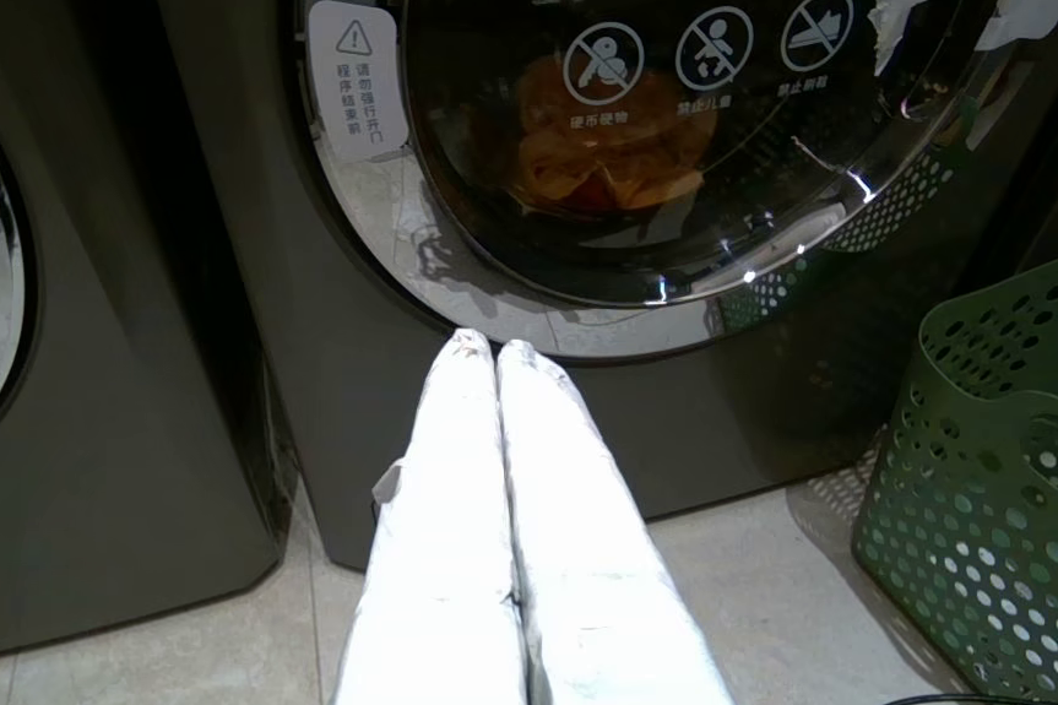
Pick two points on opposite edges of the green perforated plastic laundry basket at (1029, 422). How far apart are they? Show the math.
True span ≈ 37.5 cm
Edges: (1029, 272), (1029, 695)
Apparent span = 695 − 272 = 423 px
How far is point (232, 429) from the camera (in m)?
0.763
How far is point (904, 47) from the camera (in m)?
0.567
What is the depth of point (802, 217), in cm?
65.1
